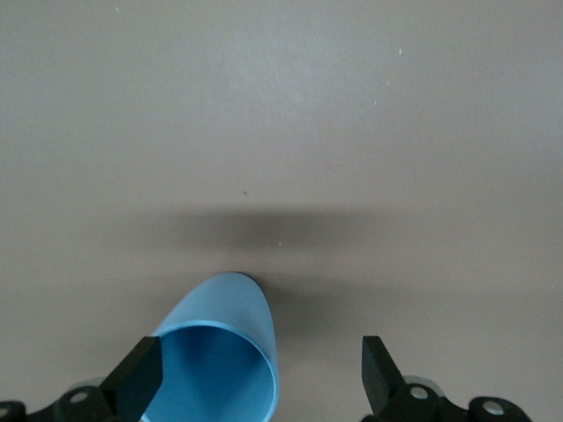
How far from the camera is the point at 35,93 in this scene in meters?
0.23

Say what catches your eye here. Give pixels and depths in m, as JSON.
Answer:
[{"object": "blue cup", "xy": [221, 352], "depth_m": 0.252}]

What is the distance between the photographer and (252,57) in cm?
22.6

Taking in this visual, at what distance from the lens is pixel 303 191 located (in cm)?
24.9

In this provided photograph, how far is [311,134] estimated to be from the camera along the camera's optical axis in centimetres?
23.9

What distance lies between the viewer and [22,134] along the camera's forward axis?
234 millimetres

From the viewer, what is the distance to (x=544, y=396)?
295mm

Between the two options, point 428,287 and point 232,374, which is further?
point 428,287

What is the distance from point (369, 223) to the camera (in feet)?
0.84

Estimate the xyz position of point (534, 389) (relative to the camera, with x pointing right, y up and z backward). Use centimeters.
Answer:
(21.6, -15.1, -29.3)

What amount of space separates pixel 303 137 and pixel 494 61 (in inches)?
5.50

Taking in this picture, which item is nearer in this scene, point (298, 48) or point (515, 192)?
point (298, 48)

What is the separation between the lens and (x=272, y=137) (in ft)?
0.78

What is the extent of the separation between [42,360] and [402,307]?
0.30 metres

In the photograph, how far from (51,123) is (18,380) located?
214 millimetres

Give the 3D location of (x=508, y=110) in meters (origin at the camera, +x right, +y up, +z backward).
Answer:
(0.157, 0.074, -0.238)

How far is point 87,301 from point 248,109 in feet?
0.64

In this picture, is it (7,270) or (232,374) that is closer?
(232,374)
